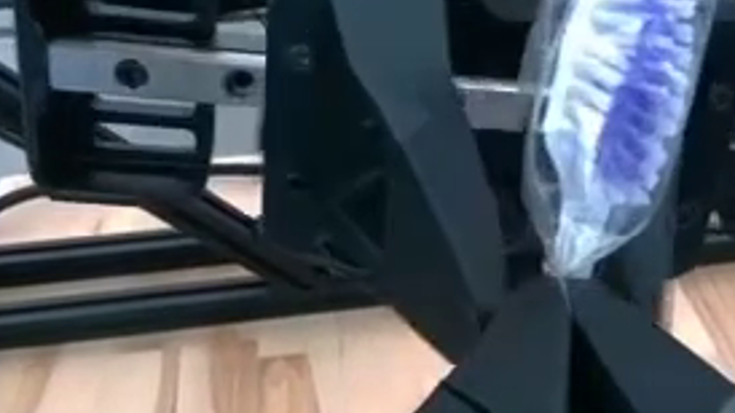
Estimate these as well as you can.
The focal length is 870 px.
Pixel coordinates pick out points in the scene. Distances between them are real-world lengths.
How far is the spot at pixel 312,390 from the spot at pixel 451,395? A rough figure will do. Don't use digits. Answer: Forty-three centimetres
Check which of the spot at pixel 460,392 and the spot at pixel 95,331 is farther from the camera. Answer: The spot at pixel 95,331
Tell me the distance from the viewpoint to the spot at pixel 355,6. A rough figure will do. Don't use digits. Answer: Fifteen centimetres
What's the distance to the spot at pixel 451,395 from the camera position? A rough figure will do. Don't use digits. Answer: Seven centimetres
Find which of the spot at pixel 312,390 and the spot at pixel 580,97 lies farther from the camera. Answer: The spot at pixel 312,390
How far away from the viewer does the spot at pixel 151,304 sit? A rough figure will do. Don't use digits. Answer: Fifty-three centimetres
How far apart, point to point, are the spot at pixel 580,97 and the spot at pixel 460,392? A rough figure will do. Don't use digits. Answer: Five centimetres
